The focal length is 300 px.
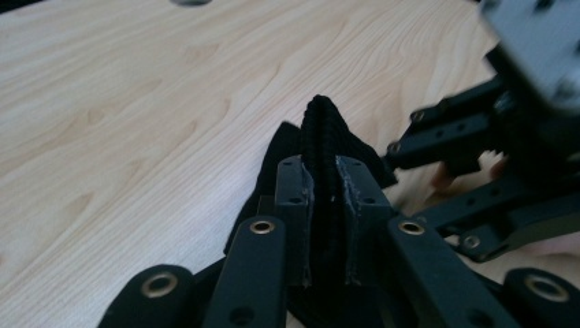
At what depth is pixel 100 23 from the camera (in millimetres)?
286

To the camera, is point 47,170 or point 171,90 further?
point 171,90

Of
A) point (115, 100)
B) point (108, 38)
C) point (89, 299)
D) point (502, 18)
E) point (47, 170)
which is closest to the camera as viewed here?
point (502, 18)

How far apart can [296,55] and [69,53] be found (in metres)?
0.200

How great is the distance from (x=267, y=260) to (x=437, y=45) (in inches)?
12.87

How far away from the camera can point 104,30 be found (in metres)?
0.280

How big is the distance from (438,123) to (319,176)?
109mm

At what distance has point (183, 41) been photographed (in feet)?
0.920

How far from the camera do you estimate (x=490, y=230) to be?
0.124 m

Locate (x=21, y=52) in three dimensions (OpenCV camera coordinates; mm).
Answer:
(-230, -96, 253)

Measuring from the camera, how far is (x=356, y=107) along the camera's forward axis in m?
0.245

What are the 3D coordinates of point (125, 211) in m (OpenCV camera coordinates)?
(-0.100, 0.028, 0.178)

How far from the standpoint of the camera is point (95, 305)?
0.148 m

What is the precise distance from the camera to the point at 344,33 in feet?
1.016

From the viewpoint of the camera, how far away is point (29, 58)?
0.250 meters

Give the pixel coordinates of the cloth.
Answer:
[326,123]

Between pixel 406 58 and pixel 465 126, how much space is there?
16.6cm

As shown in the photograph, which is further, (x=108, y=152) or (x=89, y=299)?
(x=108, y=152)
